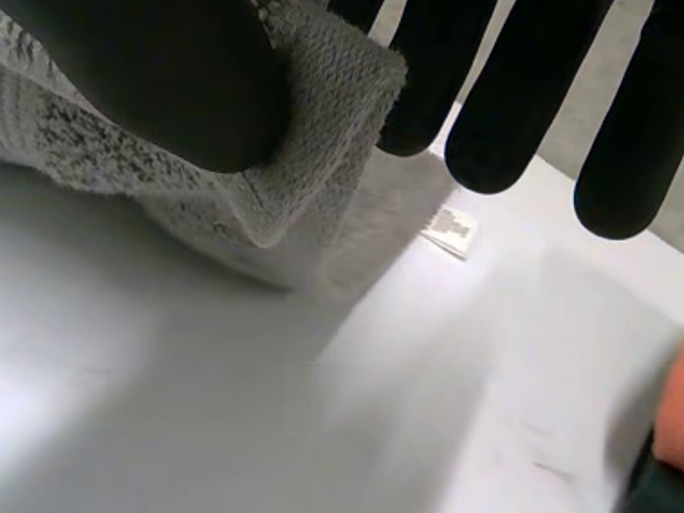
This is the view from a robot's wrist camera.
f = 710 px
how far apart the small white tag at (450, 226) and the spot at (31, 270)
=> Approx. 22.3 cm.
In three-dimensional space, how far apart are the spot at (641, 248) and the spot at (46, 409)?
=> Approx. 46.7 cm.
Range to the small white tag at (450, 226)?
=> Approx. 37.5 cm.
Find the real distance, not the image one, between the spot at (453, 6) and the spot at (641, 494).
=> Approx. 18.1 cm.
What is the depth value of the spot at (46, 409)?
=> Approx. 17.6 cm.
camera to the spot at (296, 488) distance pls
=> Approx. 19.2 cm.
